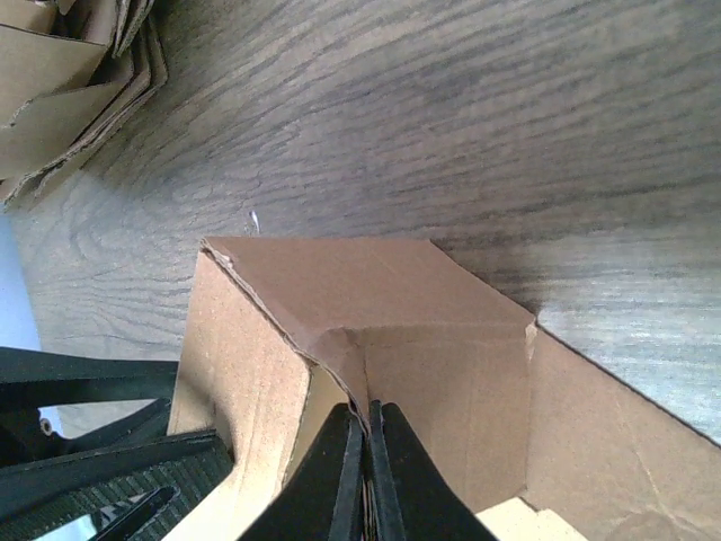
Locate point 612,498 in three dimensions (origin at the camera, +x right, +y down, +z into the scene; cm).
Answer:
(8.2, 7.4, 14.1)

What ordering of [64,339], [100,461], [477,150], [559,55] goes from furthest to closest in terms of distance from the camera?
[64,339] → [477,150] → [559,55] → [100,461]

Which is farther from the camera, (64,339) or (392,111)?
(64,339)

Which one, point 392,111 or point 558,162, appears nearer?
point 558,162

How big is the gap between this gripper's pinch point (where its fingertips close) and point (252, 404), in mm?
31

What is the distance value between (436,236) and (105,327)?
371mm

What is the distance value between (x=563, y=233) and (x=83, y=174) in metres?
0.392

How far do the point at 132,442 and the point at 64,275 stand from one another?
40.1 cm

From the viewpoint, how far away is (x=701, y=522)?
128 millimetres

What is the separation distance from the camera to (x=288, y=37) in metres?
0.198

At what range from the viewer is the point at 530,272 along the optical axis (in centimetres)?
15.0

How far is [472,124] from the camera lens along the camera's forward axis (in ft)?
0.500

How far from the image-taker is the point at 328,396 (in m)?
0.094

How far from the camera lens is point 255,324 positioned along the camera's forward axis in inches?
4.00

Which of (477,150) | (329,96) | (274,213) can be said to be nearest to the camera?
(477,150)

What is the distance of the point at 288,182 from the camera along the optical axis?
216mm

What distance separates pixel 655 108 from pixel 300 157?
0.141m

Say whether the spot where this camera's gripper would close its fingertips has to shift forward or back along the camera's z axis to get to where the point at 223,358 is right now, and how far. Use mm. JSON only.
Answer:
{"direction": "forward", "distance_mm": 20}

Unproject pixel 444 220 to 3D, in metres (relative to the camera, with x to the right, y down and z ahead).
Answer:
(0.033, -0.019, 0.167)

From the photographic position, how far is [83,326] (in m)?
0.455

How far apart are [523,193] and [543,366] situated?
5.9cm

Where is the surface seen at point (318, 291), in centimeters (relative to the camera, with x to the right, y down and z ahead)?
(-1.0, 0.5, 11.0)

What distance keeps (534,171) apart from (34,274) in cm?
60.8

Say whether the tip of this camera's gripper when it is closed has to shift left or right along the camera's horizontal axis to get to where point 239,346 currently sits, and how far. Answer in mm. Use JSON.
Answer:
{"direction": "left", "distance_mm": 31}

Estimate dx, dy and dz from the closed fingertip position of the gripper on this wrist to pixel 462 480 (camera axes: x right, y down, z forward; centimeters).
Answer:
(2.9, 2.8, 3.5)

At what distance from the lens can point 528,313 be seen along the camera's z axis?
0.494 ft

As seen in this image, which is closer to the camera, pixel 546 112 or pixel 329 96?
pixel 546 112
